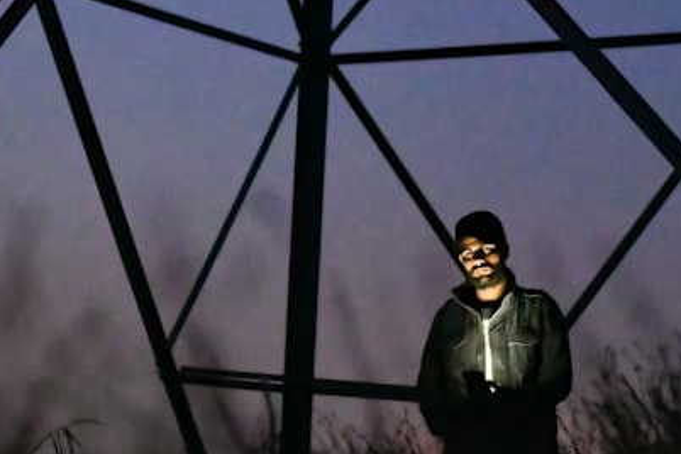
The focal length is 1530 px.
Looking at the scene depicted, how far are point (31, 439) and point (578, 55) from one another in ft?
8.25

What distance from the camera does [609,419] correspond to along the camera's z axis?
428 cm

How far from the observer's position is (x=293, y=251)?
9.80 meters

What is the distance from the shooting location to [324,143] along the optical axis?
9.72 m

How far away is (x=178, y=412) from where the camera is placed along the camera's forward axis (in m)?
8.93

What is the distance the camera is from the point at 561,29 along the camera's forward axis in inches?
230

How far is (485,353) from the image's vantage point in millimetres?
6344

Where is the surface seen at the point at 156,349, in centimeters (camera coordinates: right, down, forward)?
(-102, 68, 883)

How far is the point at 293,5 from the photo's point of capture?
9.71 meters

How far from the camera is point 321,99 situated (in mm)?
9761

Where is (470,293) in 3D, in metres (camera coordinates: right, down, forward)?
(0.54, 0.28, 6.45)

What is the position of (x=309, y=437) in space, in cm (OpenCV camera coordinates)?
(-19, 130, 966)

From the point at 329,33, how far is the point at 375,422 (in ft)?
16.7

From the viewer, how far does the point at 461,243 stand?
21.2 ft
